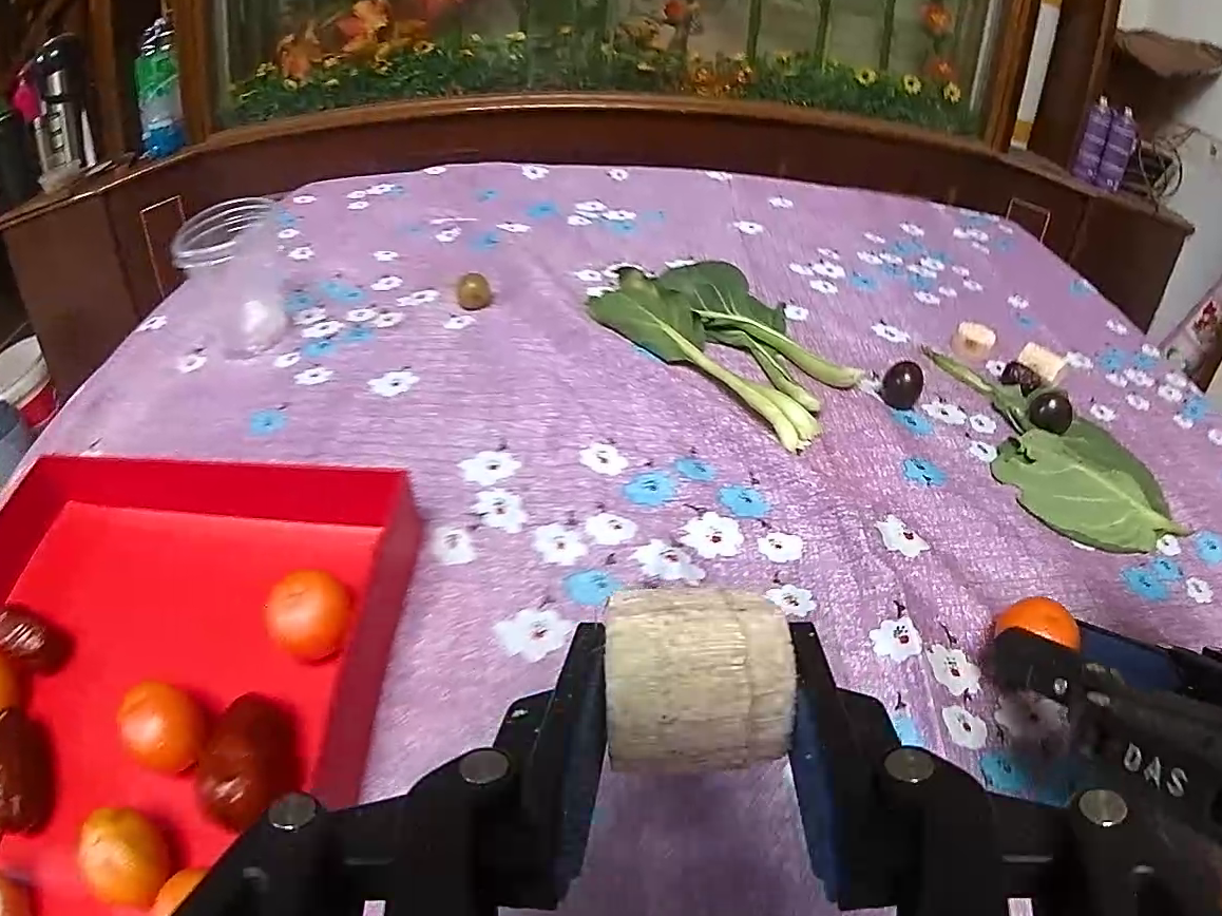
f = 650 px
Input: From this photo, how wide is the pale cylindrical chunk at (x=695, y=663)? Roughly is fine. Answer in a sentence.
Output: It's about 3 cm across.
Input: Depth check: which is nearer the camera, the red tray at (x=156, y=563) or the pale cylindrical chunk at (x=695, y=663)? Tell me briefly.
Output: The pale cylindrical chunk, it seems.
